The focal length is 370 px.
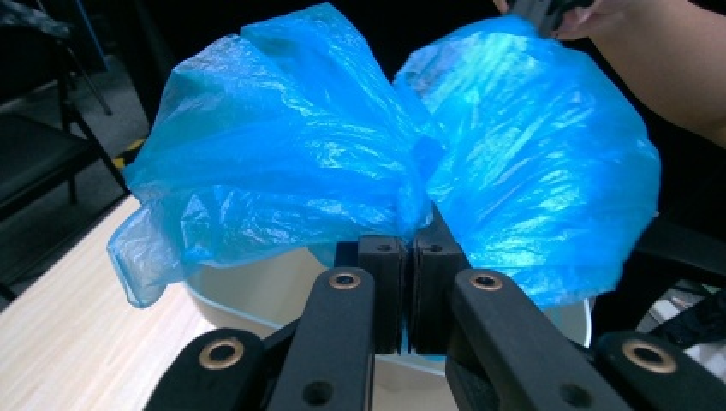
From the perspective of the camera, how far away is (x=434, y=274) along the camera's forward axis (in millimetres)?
83

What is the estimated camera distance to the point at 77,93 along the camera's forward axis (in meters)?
2.165

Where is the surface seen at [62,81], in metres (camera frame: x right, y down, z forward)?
(-0.843, -0.349, 1.034)

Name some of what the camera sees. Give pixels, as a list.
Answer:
- bag [283, 146]

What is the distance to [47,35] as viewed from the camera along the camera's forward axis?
93.3cm

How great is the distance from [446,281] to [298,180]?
0.055 m

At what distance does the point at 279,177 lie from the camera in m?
0.116

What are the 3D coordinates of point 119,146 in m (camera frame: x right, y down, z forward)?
(-1.192, -0.290, 1.803)

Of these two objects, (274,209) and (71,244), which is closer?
(274,209)

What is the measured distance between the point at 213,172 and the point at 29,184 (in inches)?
46.46

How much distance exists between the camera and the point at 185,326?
0.448 meters

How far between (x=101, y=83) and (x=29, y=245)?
1370 millimetres

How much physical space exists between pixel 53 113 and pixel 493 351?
256.5 centimetres

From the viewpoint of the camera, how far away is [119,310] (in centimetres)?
46.1

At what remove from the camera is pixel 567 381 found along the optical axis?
49mm

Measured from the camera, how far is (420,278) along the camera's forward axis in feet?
0.275

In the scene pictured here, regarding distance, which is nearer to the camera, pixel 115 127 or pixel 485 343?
pixel 485 343

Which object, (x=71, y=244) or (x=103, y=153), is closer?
(x=103, y=153)
